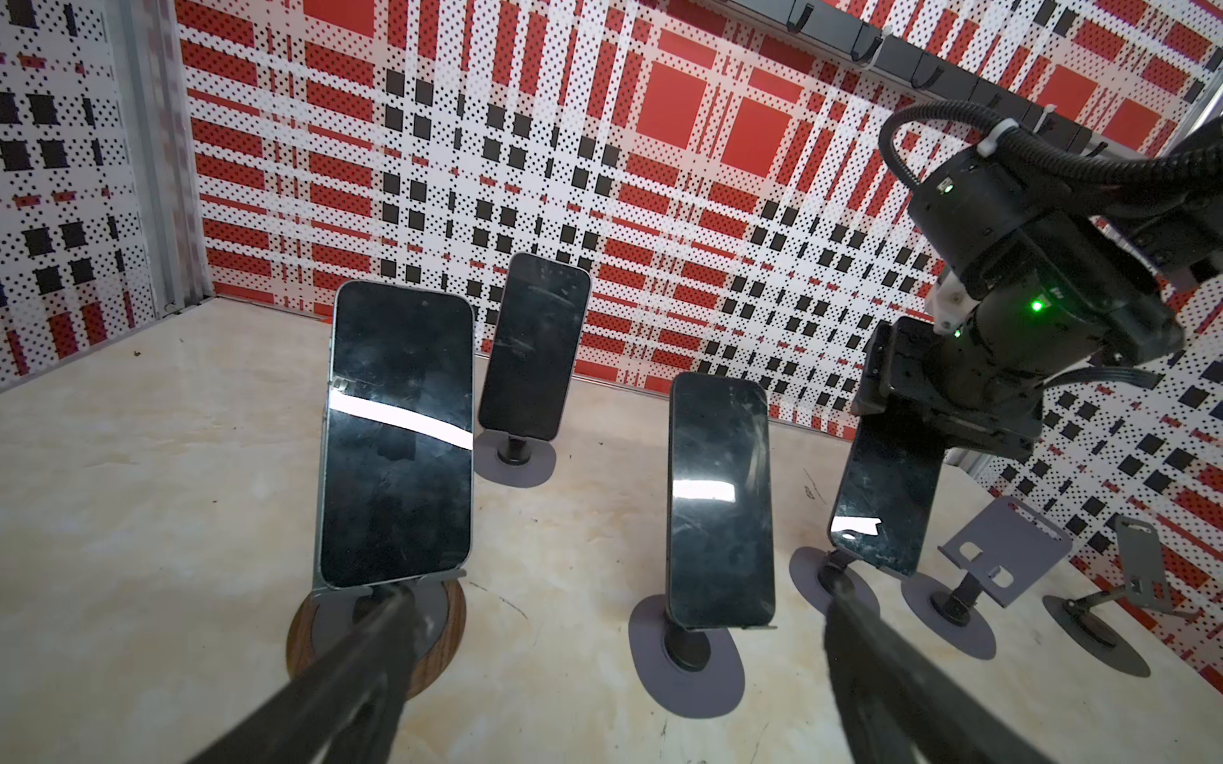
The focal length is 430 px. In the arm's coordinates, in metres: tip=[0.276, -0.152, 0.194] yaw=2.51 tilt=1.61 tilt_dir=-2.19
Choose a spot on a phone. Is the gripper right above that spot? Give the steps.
Phone: pixel (884, 503)
Going straight down, the gripper lands: below the picture
Error right in the picture ≈ 0.264 m
Error up in the picture ≈ 0.224 m
Picture right, in the arm's axes = (cos(yaw), sin(yaw)) = (cos(2.51), sin(2.51)) = (-0.807, 0.590)
Picture up, in the arm's axes = (-sin(yaw), cos(yaw)) = (-0.590, -0.807)
Move = error right × picture right + error up × picture up = 0.264 × (-0.807, 0.590) + 0.224 × (-0.590, -0.807) = (-0.345, -0.025) m
New position = tip + move = (0.276, -0.152) + (-0.345, -0.025) = (-0.069, -0.177) m
Distance to move = √((-0.345)² + (-0.025)²) = 0.346 m
Lined up (within 0.02 m)? 0.346 ≥ 0.02, so no
